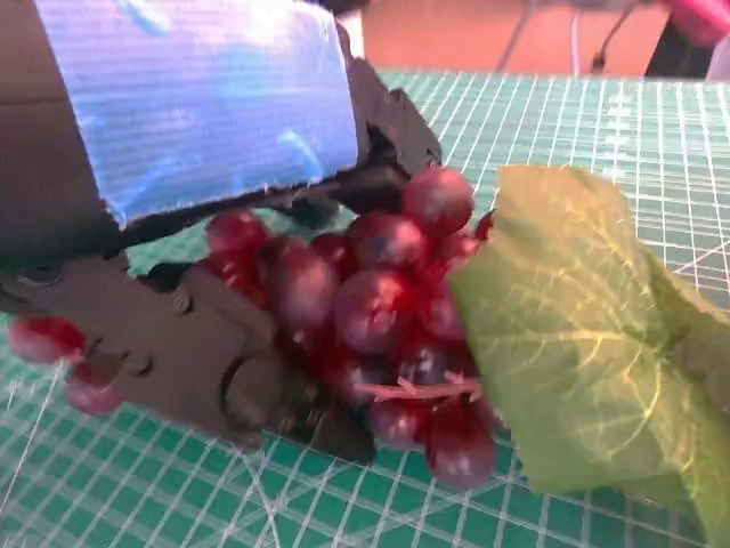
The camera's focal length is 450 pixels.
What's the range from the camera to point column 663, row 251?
That's 16 centimeters.
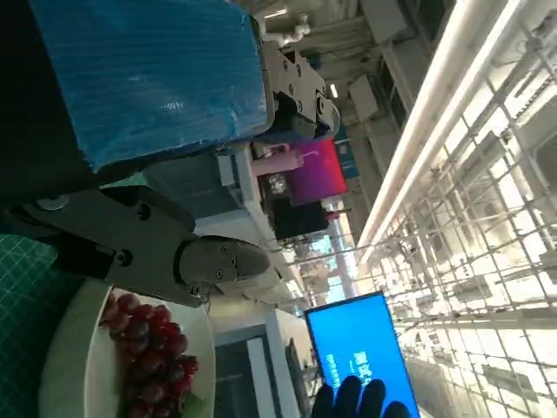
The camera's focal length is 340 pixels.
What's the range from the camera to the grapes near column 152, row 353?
That's 31 centimeters.
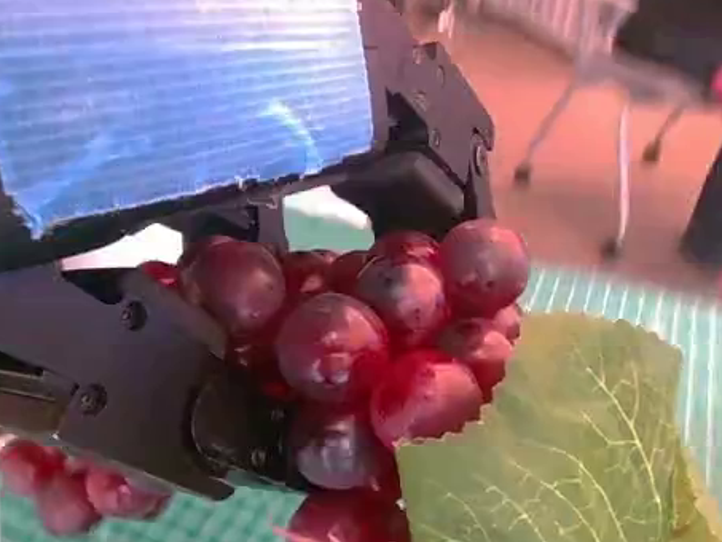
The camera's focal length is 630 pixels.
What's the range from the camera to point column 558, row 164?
That's 194 centimeters.
